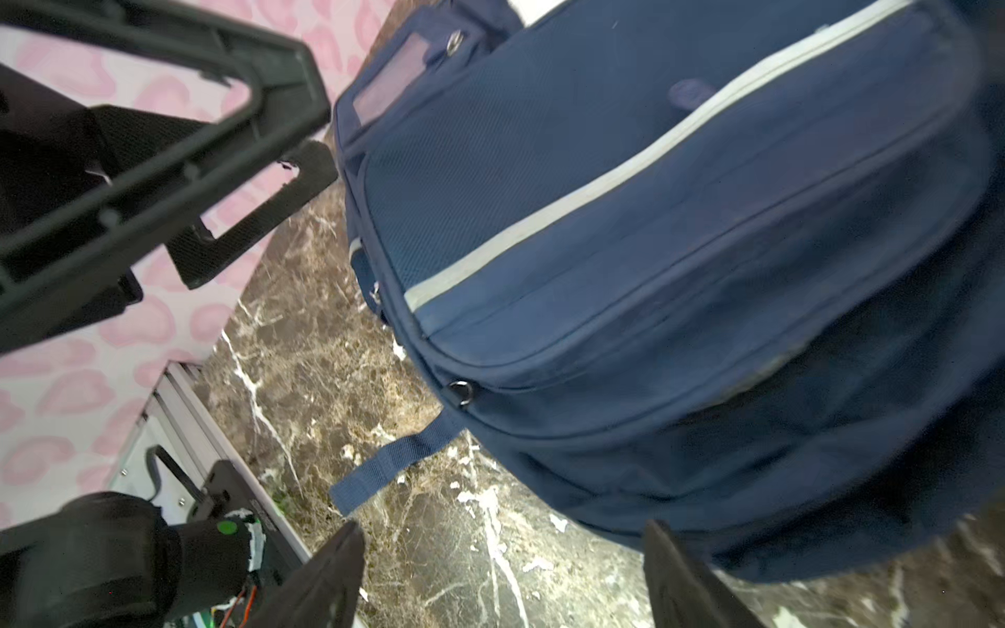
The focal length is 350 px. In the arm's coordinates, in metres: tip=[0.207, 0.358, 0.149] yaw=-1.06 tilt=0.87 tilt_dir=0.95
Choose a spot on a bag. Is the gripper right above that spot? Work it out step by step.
Bag: at (652, 217)
Going straight down, the gripper lands at: (602, 466)
Offset right in the image ≈ 0.048 m
Offset up in the image ≈ 0.092 m
Image right, in the arm's axes = (cos(yaw), sin(yaw)) = (cos(-1.06), sin(-1.06)) = (0.489, -0.872)
Image up, in the arm's axes = (-sin(yaw), cos(yaw)) = (0.872, 0.489)
Move = offset right * image right + offset up * image up = 0.048 * (0.489, -0.872) + 0.092 * (0.872, 0.489) = (0.104, 0.003) m
Target = tip + move = (0.207, 0.358) + (0.104, 0.003) = (0.311, 0.361) m
Distance to move = sqrt(0.104^2 + 0.003^2) = 0.104 m
Lined up (within 0.02 m)? 0.104 >= 0.02, so no
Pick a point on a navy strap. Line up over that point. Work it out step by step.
Navy strap: at (391, 462)
Going straight down, the gripper lands at: (602, 466)
Offset right in the image ≈ -0.164 m
Offset up in the image ≈ -0.002 m
Image right, in the arm's axes = (cos(yaw), sin(yaw)) = (cos(-1.06), sin(-1.06)) = (0.489, -0.872)
Image up, in the arm's axes = (-sin(yaw), cos(yaw)) = (0.872, 0.489)
Move = offset right * image right + offset up * image up = -0.164 * (0.489, -0.872) + (-0.002) * (0.872, 0.489) = (-0.082, 0.142) m
Target = tip + move = (0.207, 0.358) + (-0.082, 0.142) = (0.125, 0.500) m
Distance to move = sqrt((-0.082)^2 + 0.142^2) = 0.164 m
Lined up before moving (within 0.02 m)? 0.164 >= 0.02, so no
